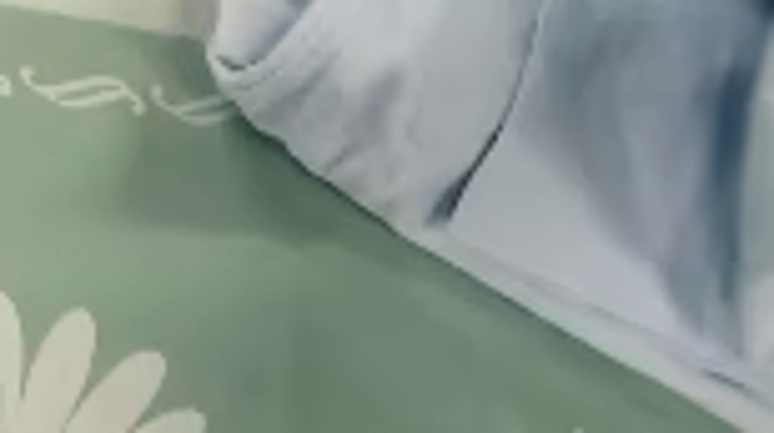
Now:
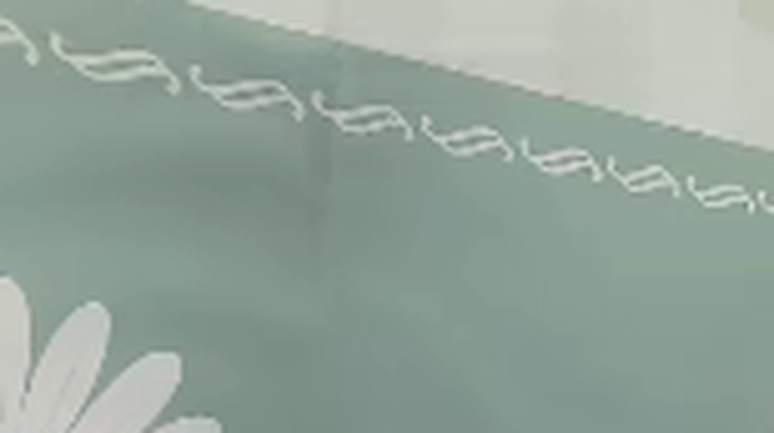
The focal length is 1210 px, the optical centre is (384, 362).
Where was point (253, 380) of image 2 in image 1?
[234, 374]
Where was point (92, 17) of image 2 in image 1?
[61, 51]
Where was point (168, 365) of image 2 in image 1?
[153, 363]
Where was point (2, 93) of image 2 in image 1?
out of view
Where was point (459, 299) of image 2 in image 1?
[427, 289]
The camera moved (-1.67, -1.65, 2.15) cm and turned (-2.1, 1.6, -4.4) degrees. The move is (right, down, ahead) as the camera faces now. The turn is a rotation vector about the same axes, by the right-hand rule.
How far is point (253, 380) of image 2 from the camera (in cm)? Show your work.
Same point in image 1: (234, 374)
Lens distortion: small
With the camera's turn undone = (234, 374) rotated by (2.1, -1.6, 4.4) degrees = (201, 317)
Disparity in y = 317 - 380 = -63 px
Pixels from centre = 317 - 362 = -45 px
Depth = (focal length * move down - pixels from centre * move ahead) / disparity = (1210 * (-1.65) - (-45) * 2.15) / (-63) = (-1996.5 - (-96.75)) / (-63) = -1899.75 / (-63) = 30.2 cm
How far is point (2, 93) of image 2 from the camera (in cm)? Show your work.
Same point in image 1: out of view, so can't triangulate
Depth ≈ 27.0 cm
